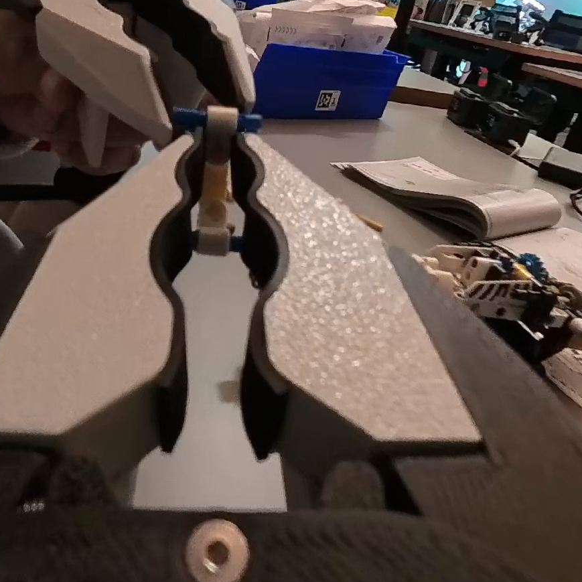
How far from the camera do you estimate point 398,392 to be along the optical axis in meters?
0.075

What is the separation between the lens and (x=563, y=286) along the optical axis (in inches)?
13.65

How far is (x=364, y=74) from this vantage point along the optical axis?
74.8cm

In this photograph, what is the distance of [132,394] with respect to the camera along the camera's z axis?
7.0 centimetres

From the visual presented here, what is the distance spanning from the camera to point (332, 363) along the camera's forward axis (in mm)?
78

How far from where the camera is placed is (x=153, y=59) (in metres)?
0.135

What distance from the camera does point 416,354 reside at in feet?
0.264

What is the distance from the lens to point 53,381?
0.230 feet

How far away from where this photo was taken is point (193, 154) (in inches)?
4.50
